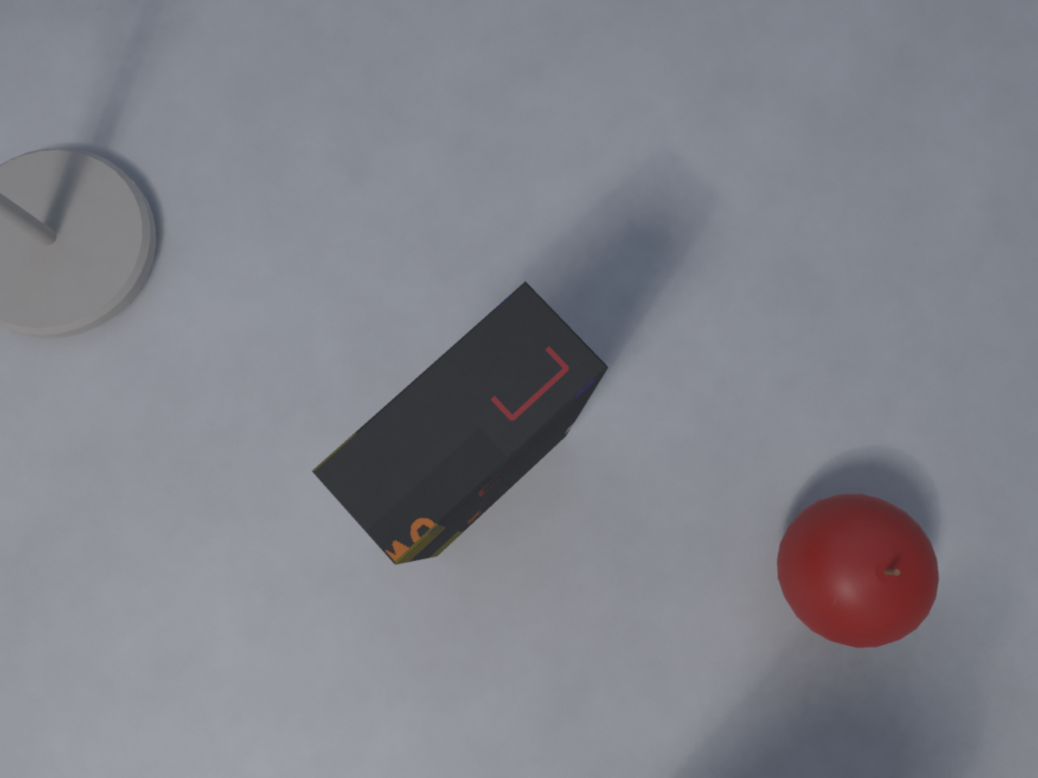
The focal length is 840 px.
<question>How far does point <990, 39> sit from the box at <464, 429> (millimetres)?</question>
<answer>438 mm.</answer>
<question>Depth estimate for the box at <464, 429>, please. (in millimetres)</question>
<answer>268 mm.</answer>
<question>So how far away from us is point <990, 39> in this picture (millimetres)?</question>
<answer>500 mm.</answer>
